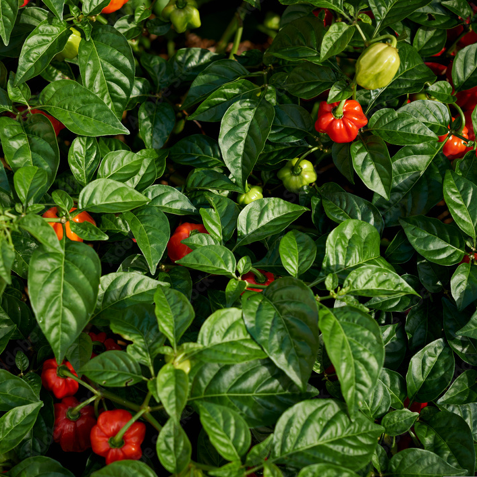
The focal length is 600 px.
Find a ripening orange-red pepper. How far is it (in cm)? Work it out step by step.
Position in the image: (68, 226)
Edge pixels: (42, 216), (95, 225)
Size in pixels = sqrt((95 - 42)^2 + (225 - 216)^2) = 54 px
Real size ≈ 3.9 cm
Distance = focal length * real size / size in pixels = 600 * 3.9 / 54 = 43.3 cm
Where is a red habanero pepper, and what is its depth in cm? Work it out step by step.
Position in the image: (72, 426)
Edge pixels: (70, 396), (75, 451)
Size in pixels = sqrt((75 - 70)^2 + (451 - 396)^2) = 55 px
Real size ≈ 4.2 cm
Distance = focal length * real size / size in pixels = 600 * 4.2 / 55 = 45.8 cm
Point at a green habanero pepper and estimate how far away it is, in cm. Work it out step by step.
Position in the image: (377, 65)
Edge pixels: (361, 86), (395, 42)
Size in pixels = sqrt((395 - 361)^2 + (86 - 42)^2) = 56 px
Real size ≈ 4.1 cm
Distance = focal length * real size / size in pixels = 600 * 4.1 / 56 = 43.9 cm
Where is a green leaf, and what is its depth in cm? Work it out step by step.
Position in the image: (247, 389)
Edge pixels: (192, 381), (324, 400)
Size in pixels = sqrt((324 - 192)^2 + (400 - 381)^2) = 133 px
Real size ≈ 8.7 cm
Distance = focal length * real size / size in pixels = 600 * 8.7 / 133 = 39.2 cm
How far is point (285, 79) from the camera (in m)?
0.480
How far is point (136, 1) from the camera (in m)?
0.519
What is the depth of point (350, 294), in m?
0.414
